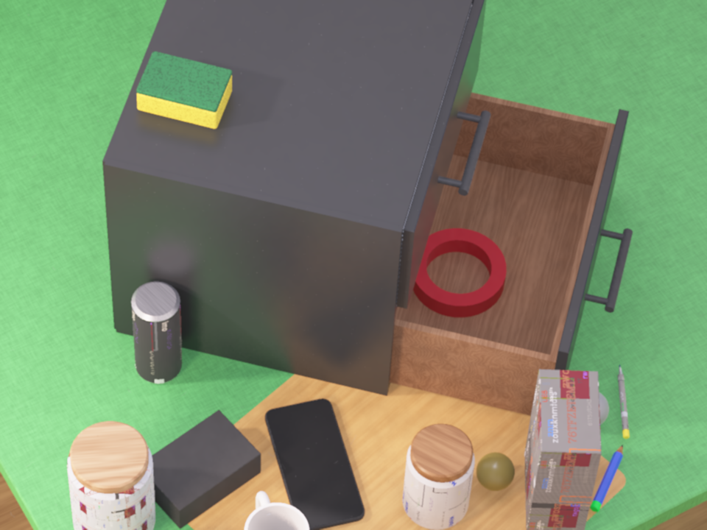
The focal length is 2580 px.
Operator: Distance of the can at pixel <157, 332> relative to pixel <566, 478>?
Robot: approximately 1.6 feet
Operator: Tell me the distance from the viewpoint to the box at pixel <202, 468>.
Robot: approximately 9.2 feet
Operator: How far apart are the ball at pixel <495, 471> and the box at pixel <202, 468> in real space, point to point?
Robot: approximately 1.0 feet
Operator: Depth reading at pixel <527, 392>?
Robot: approximately 9.4 feet
Operator: Camera-to-can at pixel <157, 332> range?
Robot: approximately 9.3 feet
